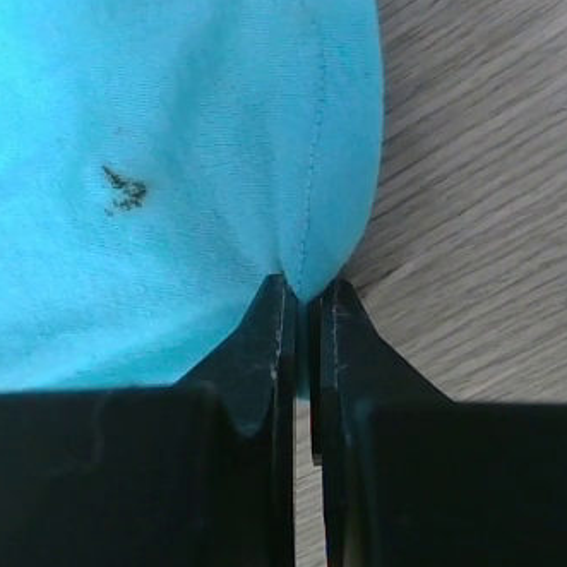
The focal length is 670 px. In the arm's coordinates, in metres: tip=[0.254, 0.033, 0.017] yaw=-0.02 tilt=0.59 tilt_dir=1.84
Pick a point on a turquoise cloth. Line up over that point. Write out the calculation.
Turquoise cloth: at (77, 52)
Where the gripper would land: (313, 295)
Offset right in the picture ≈ -0.050 m
Offset up in the picture ≈ 0.052 m
Picture right, in the arm's axes = (cos(yaw), sin(yaw)) = (cos(-0.02), sin(-0.02)) = (1.000, -0.020)
Picture up, in the arm's axes = (-sin(yaw), cos(yaw)) = (0.020, 1.000)
Move = offset right × picture right + offset up × picture up = -0.050 × (1.000, -0.020) + 0.052 × (0.020, 1.000) = (-0.049, 0.053) m
Goal = tip + move = (0.254, 0.033) + (-0.049, 0.053) = (0.205, 0.086) m
Distance to move = √((-0.049)² + 0.053²) = 0.072 m
Already lined up (within 0.02 m)? 0.072 ≥ 0.02, so no
